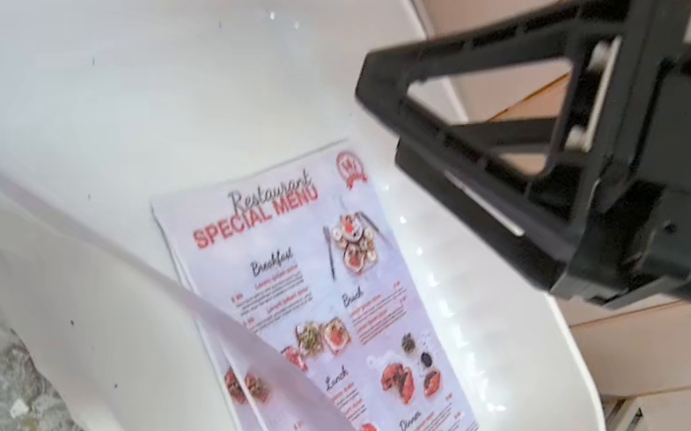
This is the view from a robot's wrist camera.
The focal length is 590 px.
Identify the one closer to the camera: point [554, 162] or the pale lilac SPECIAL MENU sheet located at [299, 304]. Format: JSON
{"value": "point [554, 162]"}
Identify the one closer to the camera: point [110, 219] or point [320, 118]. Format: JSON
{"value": "point [110, 219]"}
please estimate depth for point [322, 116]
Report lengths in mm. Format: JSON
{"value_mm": 363}
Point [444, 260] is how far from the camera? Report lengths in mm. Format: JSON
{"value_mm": 373}
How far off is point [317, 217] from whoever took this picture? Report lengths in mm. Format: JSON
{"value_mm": 339}
